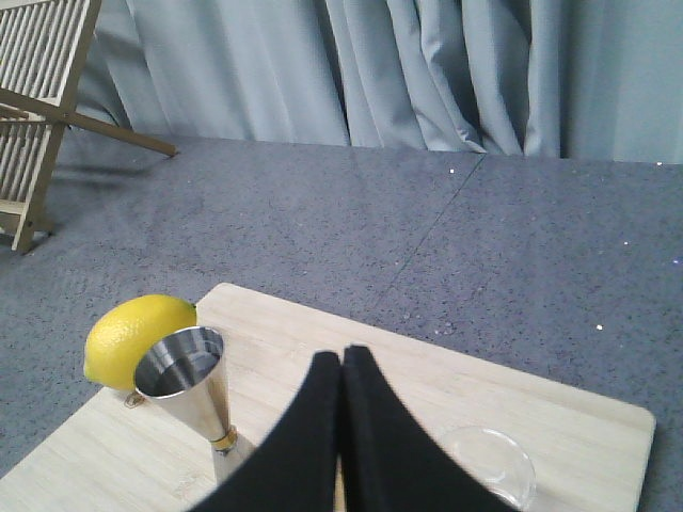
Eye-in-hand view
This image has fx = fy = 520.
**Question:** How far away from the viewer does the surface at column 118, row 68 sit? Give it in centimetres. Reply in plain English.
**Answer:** The distance between the lens and the surface at column 118, row 68 is 92 cm.

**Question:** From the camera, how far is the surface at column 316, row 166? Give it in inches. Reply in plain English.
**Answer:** From the lens, the surface at column 316, row 166 is about 29 in away.

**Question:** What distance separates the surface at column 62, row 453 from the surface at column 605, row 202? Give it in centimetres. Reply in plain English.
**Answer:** As the crow flies, the surface at column 62, row 453 to the surface at column 605, row 202 is 52 cm.

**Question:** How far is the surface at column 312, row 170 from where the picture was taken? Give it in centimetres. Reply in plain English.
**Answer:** From the viewpoint of this photo, the surface at column 312, row 170 is 72 cm away.

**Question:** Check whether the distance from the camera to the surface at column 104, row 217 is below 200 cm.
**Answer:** yes

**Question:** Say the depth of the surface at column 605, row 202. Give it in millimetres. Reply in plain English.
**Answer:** The surface at column 605, row 202 has a depth from the camera of 517 mm.

